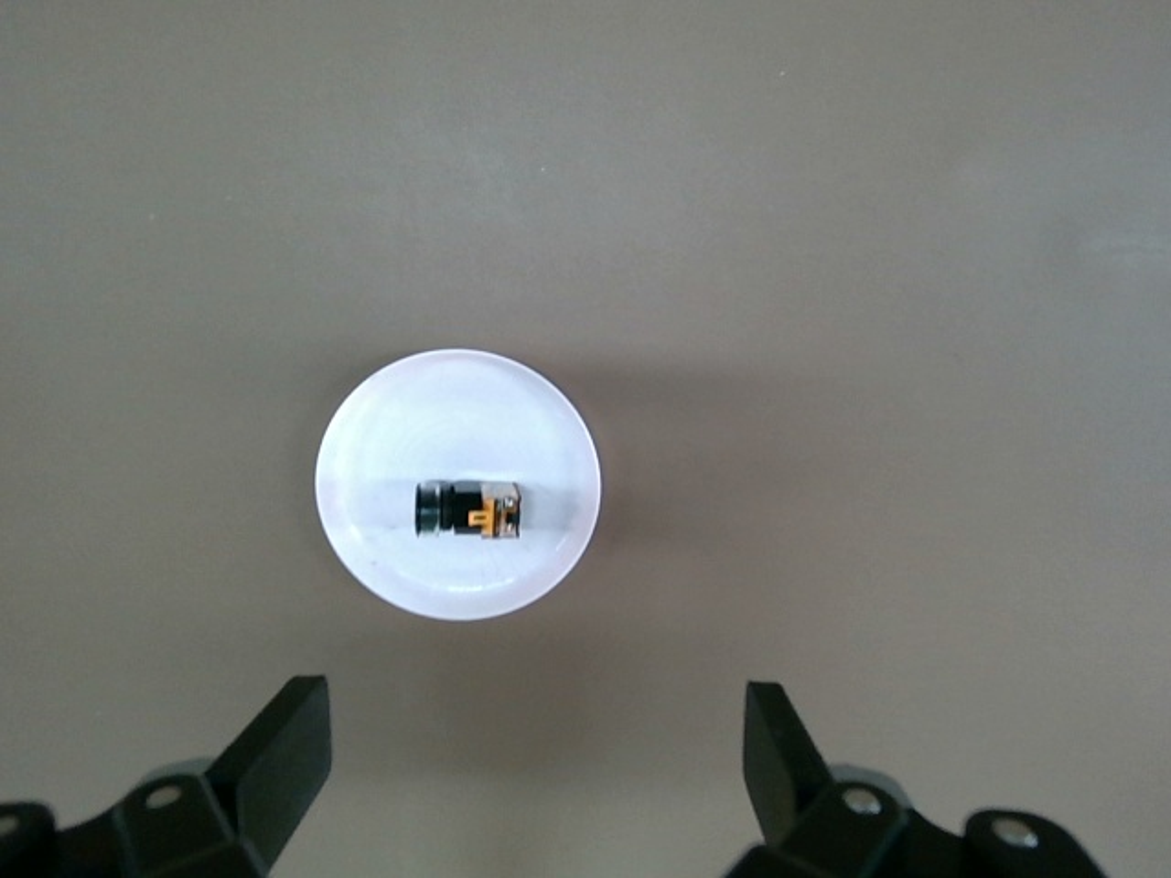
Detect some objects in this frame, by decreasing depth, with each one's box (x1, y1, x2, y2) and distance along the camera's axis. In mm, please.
- white plate: [317, 349, 600, 620], 467 mm
- black cylindrical push button: [415, 481, 521, 538], 450 mm

